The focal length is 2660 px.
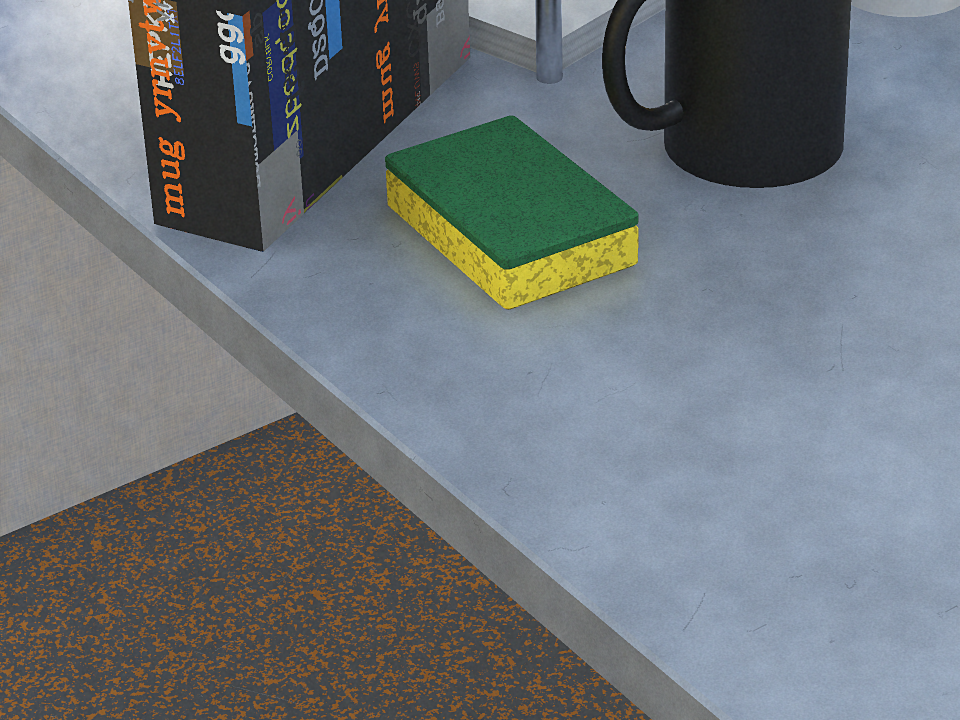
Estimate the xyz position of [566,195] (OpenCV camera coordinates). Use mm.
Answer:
(36, -69, 1114)

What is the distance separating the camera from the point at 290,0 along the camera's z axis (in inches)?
43.38

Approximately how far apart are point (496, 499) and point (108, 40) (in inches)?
16.55

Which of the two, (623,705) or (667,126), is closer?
(667,126)

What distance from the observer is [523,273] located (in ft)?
3.552

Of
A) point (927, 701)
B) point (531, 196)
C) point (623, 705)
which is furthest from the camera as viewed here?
point (623, 705)

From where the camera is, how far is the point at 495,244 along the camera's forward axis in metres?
1.084

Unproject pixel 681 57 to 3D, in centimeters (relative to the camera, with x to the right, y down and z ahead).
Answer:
(8.7, -13.1, 115.1)

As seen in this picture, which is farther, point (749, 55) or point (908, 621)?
point (749, 55)

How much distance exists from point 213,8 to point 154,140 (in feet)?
0.258

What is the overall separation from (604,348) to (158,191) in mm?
214

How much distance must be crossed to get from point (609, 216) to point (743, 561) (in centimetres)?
20.2

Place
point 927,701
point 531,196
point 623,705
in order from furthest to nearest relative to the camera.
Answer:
point 623,705, point 531,196, point 927,701

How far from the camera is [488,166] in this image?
1.136 metres

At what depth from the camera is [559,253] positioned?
3.574ft

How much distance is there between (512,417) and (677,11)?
218mm

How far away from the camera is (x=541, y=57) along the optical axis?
1.243m

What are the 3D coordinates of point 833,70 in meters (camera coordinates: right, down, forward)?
(0.153, -0.125, 1.149)

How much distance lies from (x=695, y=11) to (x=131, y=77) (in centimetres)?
29.2

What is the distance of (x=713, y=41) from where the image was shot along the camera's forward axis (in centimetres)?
113.2

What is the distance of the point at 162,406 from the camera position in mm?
2207

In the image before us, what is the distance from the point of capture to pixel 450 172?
1.133 metres
